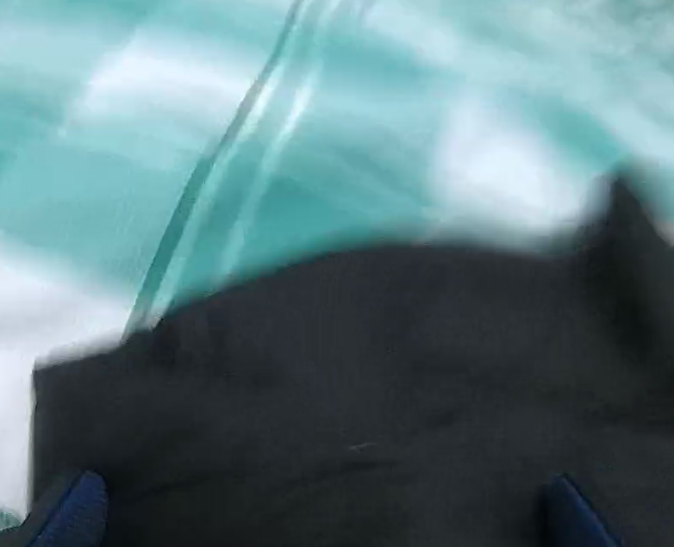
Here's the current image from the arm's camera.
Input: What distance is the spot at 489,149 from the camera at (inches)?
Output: Approximately 10.5 in.
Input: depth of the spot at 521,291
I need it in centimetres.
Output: It's 16.9 cm away.
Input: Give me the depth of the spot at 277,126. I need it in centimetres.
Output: Maybe 22.1 cm.
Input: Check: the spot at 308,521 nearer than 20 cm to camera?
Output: yes
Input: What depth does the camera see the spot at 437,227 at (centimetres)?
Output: It's roughly 21.5 cm from the lens.
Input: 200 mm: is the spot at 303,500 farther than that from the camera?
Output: no
